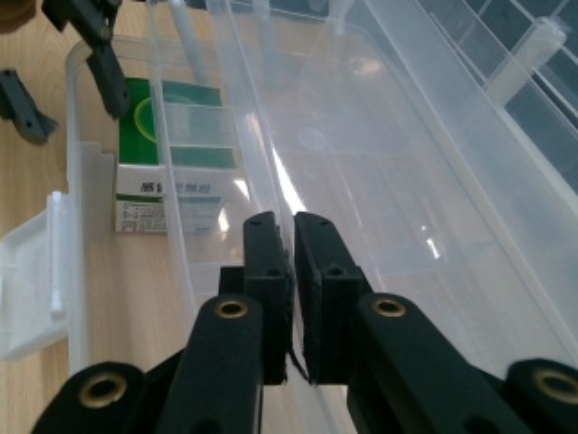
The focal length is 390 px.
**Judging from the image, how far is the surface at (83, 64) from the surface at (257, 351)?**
around 25.0 centimeters

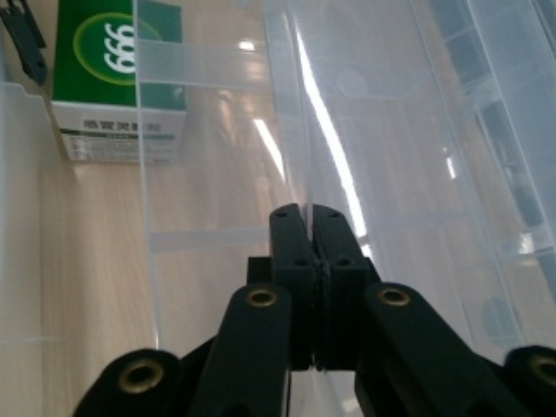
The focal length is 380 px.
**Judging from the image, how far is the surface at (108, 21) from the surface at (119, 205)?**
around 12.5 centimeters

